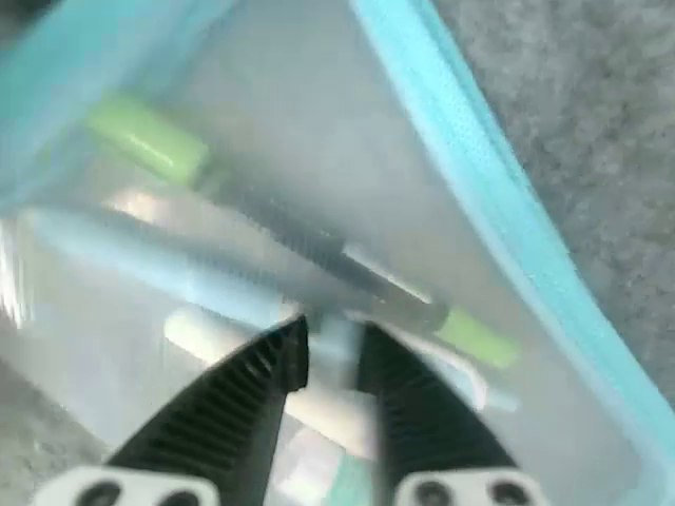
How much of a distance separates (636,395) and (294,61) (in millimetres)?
138

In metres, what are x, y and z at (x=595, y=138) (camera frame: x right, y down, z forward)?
(0.062, -0.029, 0.120)

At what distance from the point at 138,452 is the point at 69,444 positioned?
83 millimetres

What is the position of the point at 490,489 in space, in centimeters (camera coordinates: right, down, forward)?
(2.2, 3.7, 7.5)

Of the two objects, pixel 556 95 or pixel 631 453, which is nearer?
pixel 556 95

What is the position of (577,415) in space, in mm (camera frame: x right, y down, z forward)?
(72, 51, 150)

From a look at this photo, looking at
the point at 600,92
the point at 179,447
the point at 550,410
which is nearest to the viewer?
the point at 179,447

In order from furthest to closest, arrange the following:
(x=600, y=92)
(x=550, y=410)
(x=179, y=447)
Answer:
(x=550, y=410)
(x=600, y=92)
(x=179, y=447)

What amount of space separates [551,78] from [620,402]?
100 millimetres

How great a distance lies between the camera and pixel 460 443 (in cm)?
8.7

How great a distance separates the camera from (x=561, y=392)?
0.490ft

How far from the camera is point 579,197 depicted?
4.89 inches

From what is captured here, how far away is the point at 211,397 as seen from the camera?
95 mm

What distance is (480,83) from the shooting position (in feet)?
0.377

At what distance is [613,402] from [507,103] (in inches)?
3.86

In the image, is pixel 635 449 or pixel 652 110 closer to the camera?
pixel 652 110

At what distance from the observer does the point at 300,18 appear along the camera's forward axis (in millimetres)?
110

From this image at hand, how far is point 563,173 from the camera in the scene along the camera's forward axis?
0.400 feet

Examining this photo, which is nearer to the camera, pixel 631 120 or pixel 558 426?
pixel 631 120

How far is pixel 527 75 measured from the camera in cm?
11.5

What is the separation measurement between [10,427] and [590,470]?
0.180 meters

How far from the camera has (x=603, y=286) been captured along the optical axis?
0.433 feet
